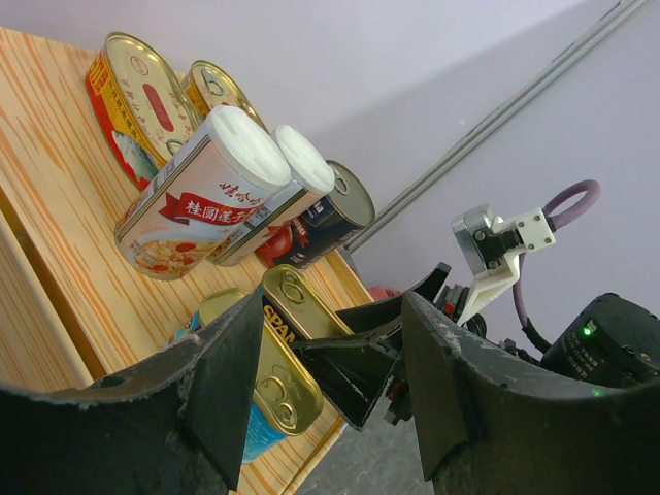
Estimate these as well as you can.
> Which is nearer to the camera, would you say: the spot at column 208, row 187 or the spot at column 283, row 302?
The spot at column 208, row 187.
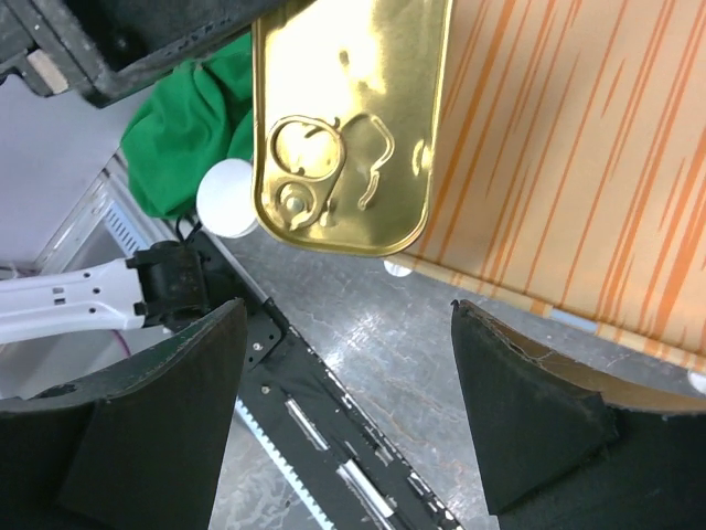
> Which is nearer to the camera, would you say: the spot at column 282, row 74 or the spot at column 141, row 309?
The spot at column 282, row 74.
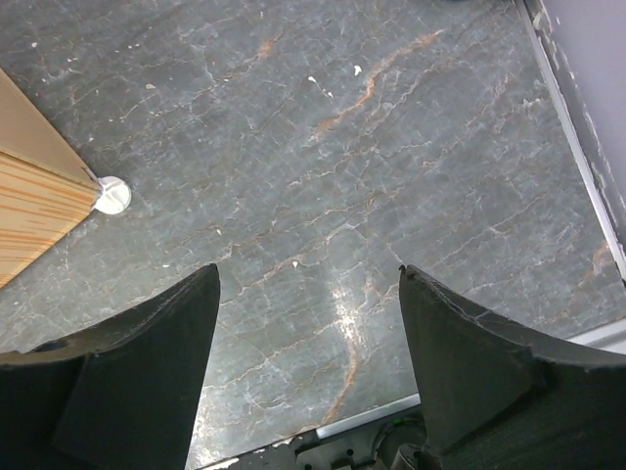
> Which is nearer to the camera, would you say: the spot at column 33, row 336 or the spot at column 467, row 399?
The spot at column 467, row 399.
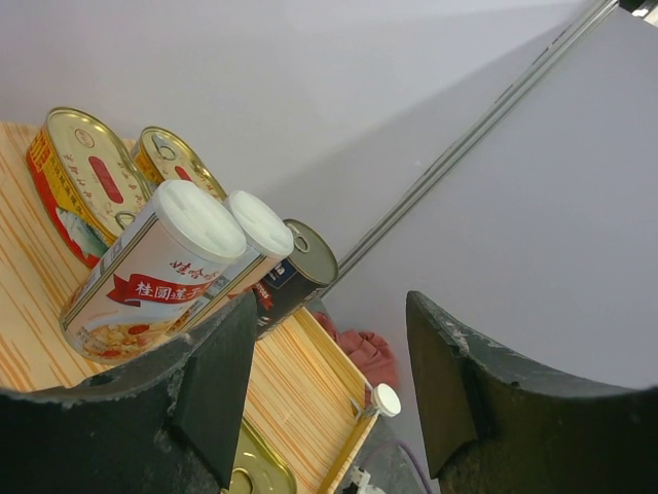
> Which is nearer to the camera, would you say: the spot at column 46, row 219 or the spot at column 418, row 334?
The spot at column 418, row 334.
